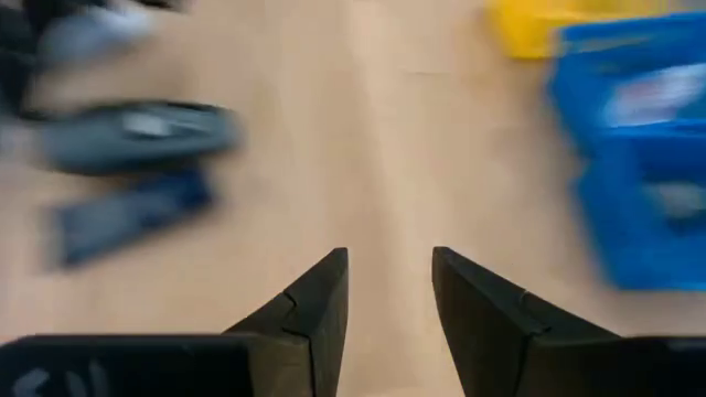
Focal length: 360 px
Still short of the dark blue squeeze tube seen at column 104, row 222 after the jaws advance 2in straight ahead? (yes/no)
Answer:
Yes
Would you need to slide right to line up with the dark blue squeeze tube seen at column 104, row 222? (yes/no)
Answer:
No
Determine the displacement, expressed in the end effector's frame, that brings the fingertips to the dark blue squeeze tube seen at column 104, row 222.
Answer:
6.5in to the left, 1.3in down, 4.0in forward
